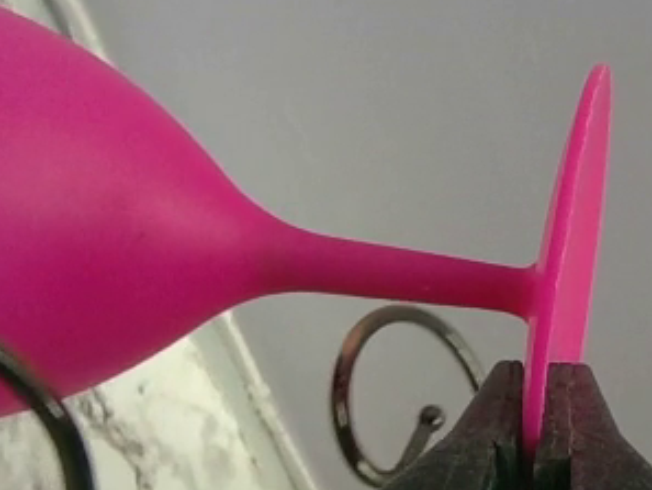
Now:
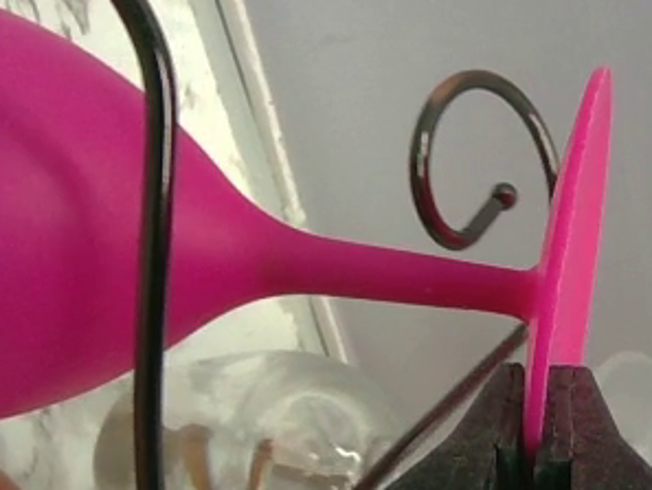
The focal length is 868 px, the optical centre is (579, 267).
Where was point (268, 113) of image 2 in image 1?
hidden
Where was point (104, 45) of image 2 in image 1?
hidden
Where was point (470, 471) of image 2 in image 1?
on the gripper
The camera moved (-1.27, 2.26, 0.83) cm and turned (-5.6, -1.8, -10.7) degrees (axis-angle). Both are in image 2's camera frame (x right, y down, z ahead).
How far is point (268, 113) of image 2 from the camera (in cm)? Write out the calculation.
Same point in image 1: hidden, so can't triangulate
Depth ≈ 55.6 cm
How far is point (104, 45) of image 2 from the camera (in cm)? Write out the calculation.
Same point in image 1: hidden, so can't triangulate
Depth ≈ 45.5 cm
